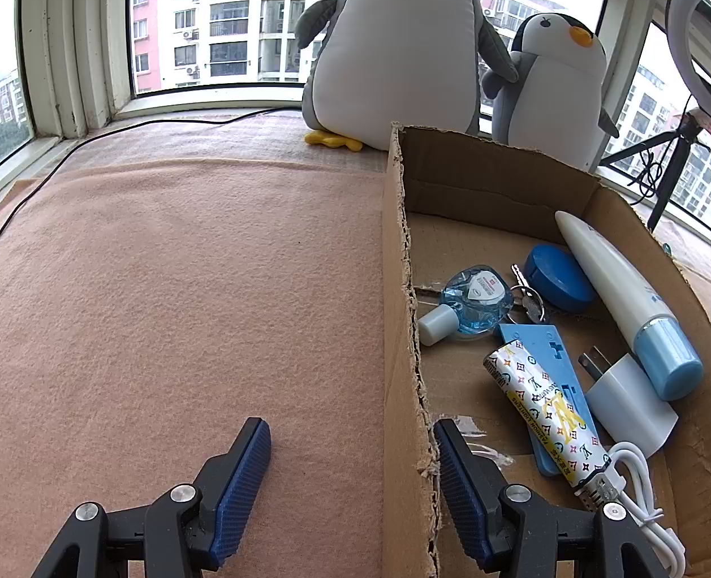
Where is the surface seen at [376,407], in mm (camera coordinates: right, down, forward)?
(8, 47, 132)

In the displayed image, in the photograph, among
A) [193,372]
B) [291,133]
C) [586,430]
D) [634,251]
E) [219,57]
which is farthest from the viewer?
[219,57]

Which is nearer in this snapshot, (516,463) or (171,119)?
(516,463)

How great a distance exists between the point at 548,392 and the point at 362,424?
0.076 metres

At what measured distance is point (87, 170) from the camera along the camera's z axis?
26.0 centimetres

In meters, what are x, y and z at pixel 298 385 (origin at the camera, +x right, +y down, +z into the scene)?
(-0.023, 0.039, 0.135)

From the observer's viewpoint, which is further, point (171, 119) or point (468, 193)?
point (171, 119)

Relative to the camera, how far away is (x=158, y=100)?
0.383m

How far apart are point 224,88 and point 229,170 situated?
0.812 feet

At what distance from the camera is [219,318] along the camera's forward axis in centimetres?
15.4

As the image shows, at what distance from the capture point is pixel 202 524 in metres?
0.062

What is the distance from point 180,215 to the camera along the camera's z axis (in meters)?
0.211

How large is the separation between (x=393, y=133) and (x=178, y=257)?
0.137 meters

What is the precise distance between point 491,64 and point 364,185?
0.212m

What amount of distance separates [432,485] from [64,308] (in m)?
0.201

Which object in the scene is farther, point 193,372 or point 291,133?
point 291,133

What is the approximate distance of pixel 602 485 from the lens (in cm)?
9.0

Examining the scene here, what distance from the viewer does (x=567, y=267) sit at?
0.185 m

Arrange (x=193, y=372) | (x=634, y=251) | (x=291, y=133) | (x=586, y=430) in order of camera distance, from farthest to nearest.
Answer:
(x=291, y=133)
(x=634, y=251)
(x=193, y=372)
(x=586, y=430)

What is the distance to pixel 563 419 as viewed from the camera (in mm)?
110

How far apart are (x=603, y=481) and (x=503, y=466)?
1.70 inches

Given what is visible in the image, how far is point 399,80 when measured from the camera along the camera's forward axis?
10.63 inches

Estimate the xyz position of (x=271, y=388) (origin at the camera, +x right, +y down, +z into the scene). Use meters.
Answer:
(-0.034, 0.039, 0.133)
